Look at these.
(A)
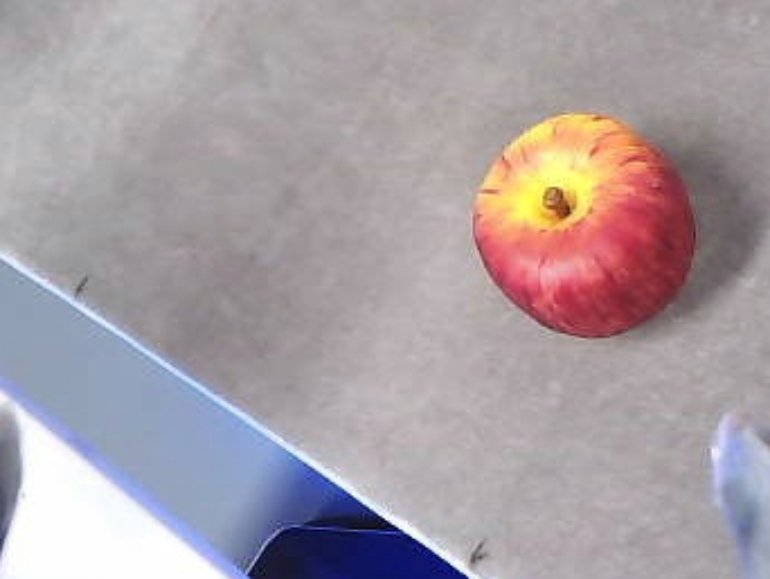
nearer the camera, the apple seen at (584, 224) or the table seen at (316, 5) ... the apple
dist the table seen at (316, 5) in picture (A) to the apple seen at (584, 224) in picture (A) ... 8.0 inches
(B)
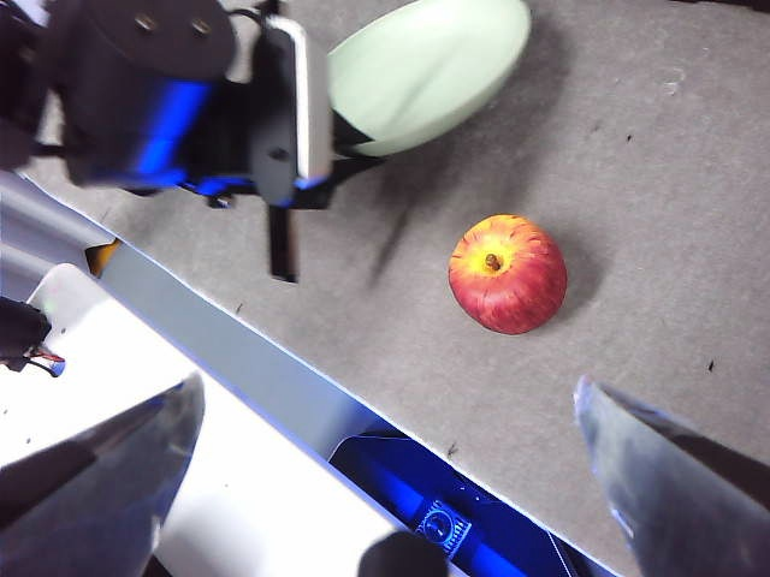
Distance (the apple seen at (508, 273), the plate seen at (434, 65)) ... 7.4 inches
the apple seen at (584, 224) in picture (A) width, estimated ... 2.9 inches
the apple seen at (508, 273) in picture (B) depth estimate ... 12.3 inches
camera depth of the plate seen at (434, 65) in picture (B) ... 16.1 inches
